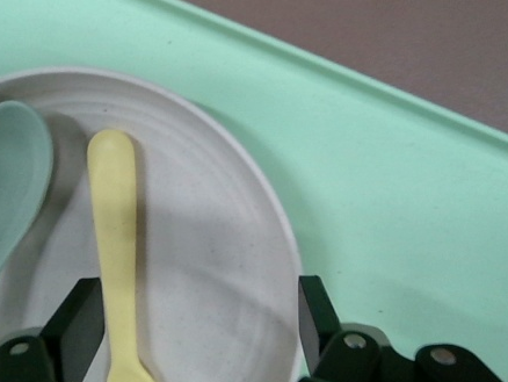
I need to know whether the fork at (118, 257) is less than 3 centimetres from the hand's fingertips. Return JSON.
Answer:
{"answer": false}
